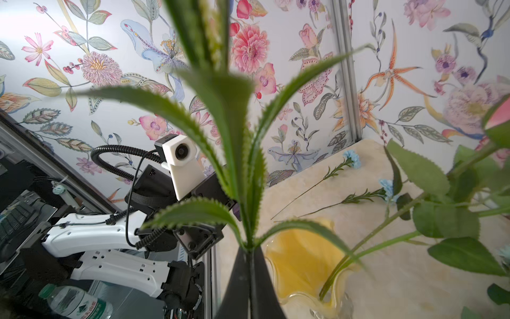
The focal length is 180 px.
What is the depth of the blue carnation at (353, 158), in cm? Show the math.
Actual span ≈ 6.8 cm
Edges: (347, 151), (360, 166)
Apparent span = sqrt((360 - 347)^2 + (166 - 151)^2) = 20 px
Depth = focal length * actual span / apparent span = 180 * 6.8 / 20 = 61.2 cm
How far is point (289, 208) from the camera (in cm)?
65.4
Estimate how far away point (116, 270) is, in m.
0.405
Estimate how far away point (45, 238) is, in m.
0.324
